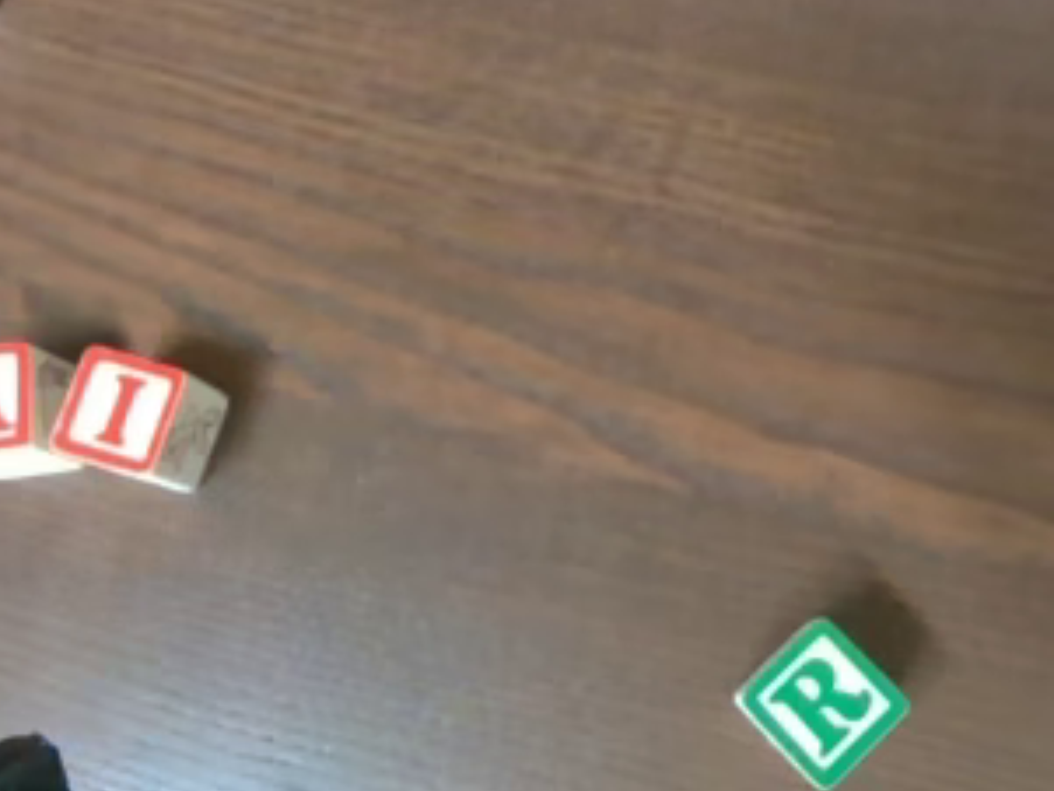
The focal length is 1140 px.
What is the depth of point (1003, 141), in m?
0.329
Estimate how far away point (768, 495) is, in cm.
31.1
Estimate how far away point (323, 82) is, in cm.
35.0
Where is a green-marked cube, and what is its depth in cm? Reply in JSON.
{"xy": [824, 705], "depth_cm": 26.9}
